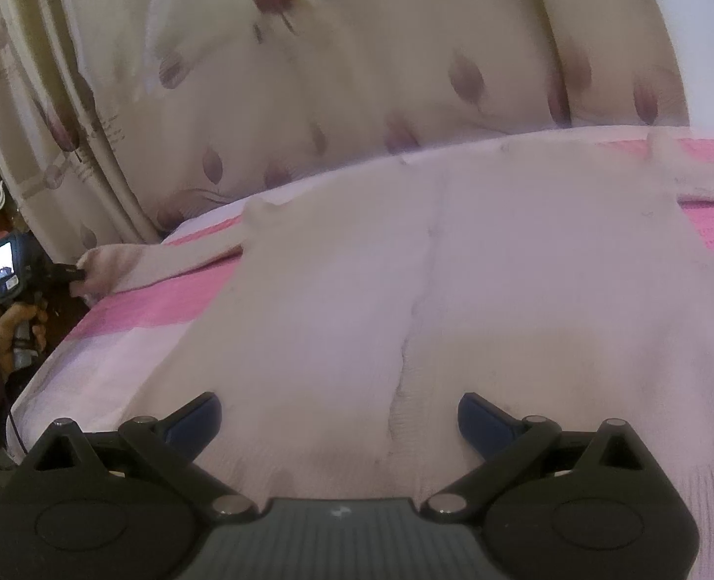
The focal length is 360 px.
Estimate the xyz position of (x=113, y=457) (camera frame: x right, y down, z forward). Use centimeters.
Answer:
(-5.9, 4.1, 6.6)

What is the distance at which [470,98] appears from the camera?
1.659ft

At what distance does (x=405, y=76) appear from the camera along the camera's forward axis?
507 mm

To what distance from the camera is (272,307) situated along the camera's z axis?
1.046 ft

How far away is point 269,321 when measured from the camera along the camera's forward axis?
0.30 m

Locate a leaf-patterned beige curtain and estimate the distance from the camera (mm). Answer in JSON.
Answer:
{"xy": [295, 104], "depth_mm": 573}

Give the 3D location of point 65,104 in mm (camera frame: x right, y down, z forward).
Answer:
(-667, -440, 551)

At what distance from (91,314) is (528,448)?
70.8 cm

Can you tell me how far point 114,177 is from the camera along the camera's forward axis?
667 mm

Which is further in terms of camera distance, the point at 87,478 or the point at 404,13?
the point at 404,13

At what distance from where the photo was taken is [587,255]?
0.23 meters

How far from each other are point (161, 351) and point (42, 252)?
85.8 centimetres

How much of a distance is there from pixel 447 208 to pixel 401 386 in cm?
21.8

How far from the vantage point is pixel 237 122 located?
621 mm

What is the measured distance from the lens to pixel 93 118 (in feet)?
1.92

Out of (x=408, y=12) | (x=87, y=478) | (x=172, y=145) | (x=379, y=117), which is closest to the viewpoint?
(x=87, y=478)

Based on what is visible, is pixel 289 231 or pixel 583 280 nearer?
pixel 583 280

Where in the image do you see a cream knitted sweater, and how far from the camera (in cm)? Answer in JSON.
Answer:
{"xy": [443, 286], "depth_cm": 25.8}

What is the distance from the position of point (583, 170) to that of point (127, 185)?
865mm
